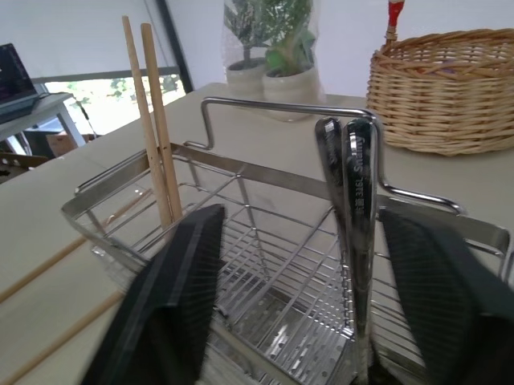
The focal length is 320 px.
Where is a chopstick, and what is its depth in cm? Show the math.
Location: (165, 212)
Endpoints: (124, 16), (167, 226)
Apparent size = sqrt((167 - 124)^2 + (226 - 16)^2) = 214 px
Physical size ≈ 13.7 cm
Depth = focal length * physical size / apparent size = 320 * 13.7 / 214 = 20.5 cm
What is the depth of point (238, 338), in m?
0.106
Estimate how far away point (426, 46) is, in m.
0.465
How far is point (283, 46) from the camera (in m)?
0.527
